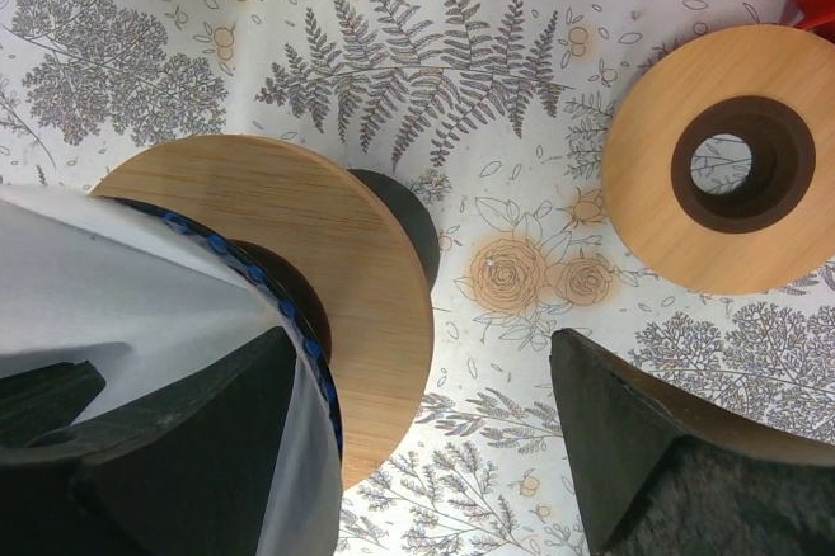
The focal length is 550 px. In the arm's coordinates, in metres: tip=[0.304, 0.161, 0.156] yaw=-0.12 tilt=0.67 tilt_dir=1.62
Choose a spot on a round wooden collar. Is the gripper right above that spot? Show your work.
Round wooden collar: pixel (249, 184)
Going straight down, the gripper lands at: (425, 330)
Gap right in the image: about -0.049 m
Gap up in the image: about 0.041 m
Image right, in the arm's axes = (cos(yaw), sin(yaw)) = (cos(-0.12), sin(-0.12)) = (0.993, -0.120)
Image up, in the arm's axes = (-sin(yaw), cos(yaw)) = (0.120, 0.993)
Move = gap right * image right + gap up * image up = -0.049 * (0.993, -0.120) + 0.041 * (0.120, 0.993) = (-0.044, 0.047) m
New position = tip + move = (0.304, 0.161) + (-0.044, 0.047) = (0.260, 0.208) m
Length of the move = sqrt((-0.044)^2 + 0.047^2) = 0.064 m
Lined up (within 0.02 m)? 0.064 >= 0.02, so no
